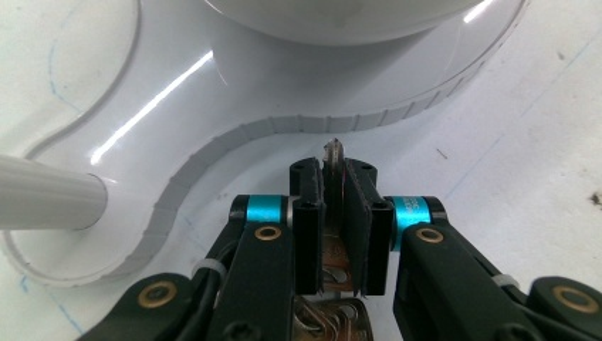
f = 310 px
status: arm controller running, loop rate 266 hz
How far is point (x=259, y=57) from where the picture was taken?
4.6 in
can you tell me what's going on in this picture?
a black gripper with bright blue bands is in front of a glossy white curved base with a ridged edge, on a pale surface with faint blue lines.
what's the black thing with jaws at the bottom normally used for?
it's used for grabbing and holding objects.
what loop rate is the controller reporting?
266 hz
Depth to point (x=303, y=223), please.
2.9 in
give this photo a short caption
a close-up view over a robot gripper near a shiny white base.
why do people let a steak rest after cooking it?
resting helps the meat hold on to its juices when it's cut.
